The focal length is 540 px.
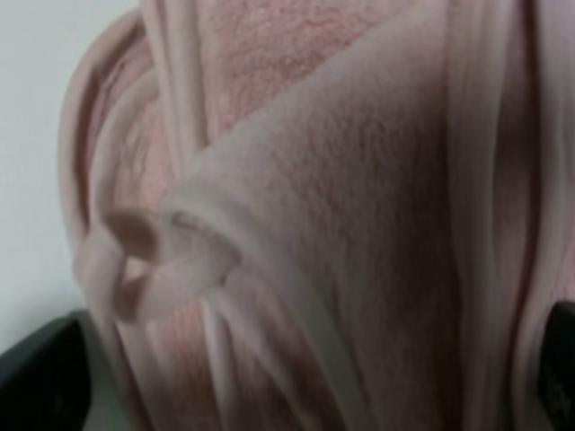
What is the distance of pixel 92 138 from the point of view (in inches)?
4.35

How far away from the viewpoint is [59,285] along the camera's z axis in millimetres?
115

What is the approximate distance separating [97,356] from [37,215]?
0.031 meters

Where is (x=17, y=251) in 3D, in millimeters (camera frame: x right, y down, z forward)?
(-55, 8, 113)

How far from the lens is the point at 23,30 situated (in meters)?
0.110

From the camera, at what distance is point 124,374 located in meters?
0.107

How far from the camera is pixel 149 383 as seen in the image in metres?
0.106

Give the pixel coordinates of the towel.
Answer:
(341,206)

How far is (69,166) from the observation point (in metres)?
0.110

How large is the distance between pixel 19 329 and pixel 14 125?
4.2cm

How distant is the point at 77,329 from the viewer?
107 millimetres

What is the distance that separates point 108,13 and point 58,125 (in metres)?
0.025

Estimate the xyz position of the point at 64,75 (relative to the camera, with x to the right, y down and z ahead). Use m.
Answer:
(-0.045, -0.028, 0.112)

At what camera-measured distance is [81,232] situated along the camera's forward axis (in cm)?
10.9
